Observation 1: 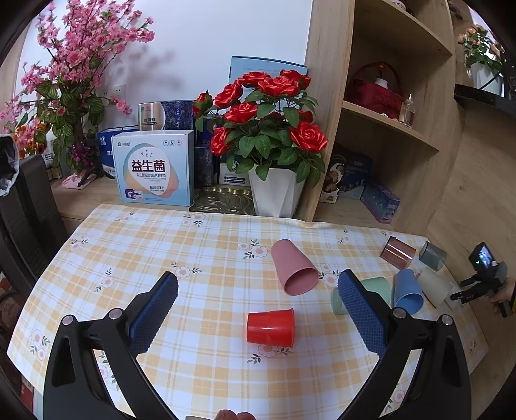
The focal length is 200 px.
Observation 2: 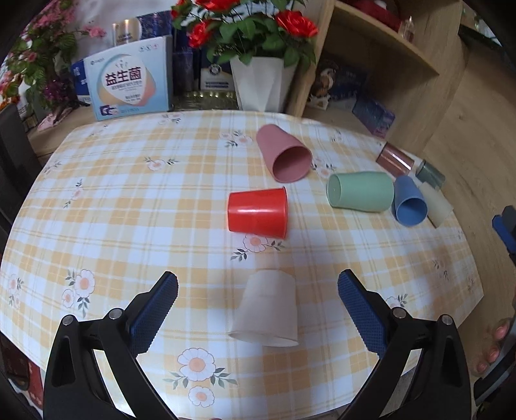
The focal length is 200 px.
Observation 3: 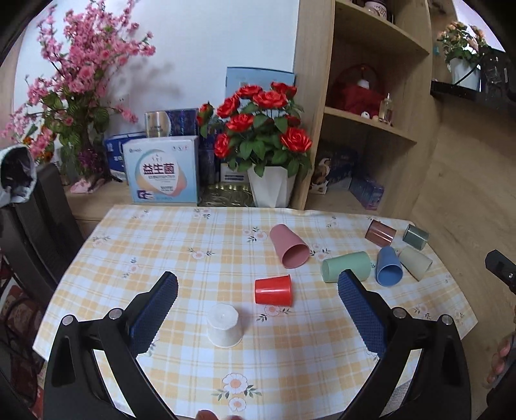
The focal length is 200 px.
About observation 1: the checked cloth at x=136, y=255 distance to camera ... 374 millimeters
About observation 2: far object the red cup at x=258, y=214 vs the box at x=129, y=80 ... The box
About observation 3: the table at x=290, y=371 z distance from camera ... 249 millimeters
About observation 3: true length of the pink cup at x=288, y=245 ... 116 millimeters
